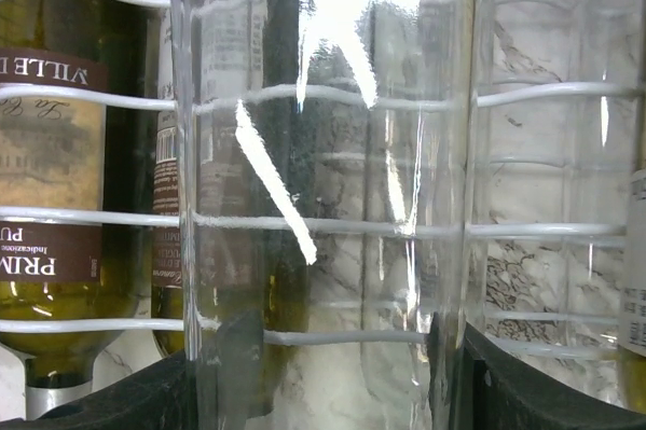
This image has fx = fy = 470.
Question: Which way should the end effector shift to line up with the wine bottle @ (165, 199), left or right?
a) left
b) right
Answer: a

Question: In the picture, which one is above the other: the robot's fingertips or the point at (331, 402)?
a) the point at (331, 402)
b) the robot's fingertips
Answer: b

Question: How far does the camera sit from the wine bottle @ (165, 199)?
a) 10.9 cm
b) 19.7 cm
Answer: b

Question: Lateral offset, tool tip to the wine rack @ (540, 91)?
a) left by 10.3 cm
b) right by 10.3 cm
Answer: b

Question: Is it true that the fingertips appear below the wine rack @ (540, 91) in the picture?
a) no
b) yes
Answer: b

